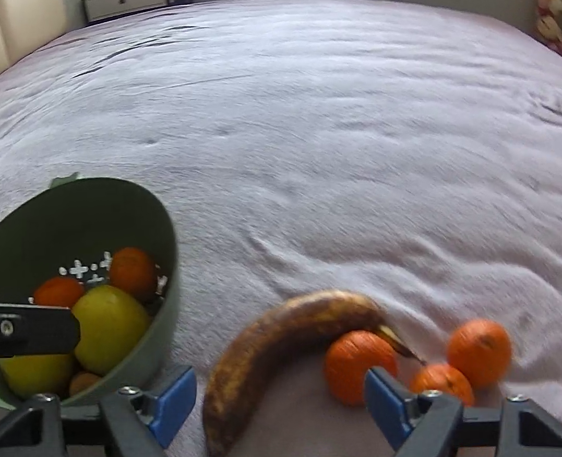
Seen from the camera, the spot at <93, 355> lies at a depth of 8.8 inches.
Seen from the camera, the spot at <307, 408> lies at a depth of 9.0 inches.
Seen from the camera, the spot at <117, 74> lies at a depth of 30.1 inches.
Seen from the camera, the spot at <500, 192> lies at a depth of 14.8 inches.
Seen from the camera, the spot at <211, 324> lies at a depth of 11.1 inches.
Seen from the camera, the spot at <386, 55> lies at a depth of 28.7 inches.
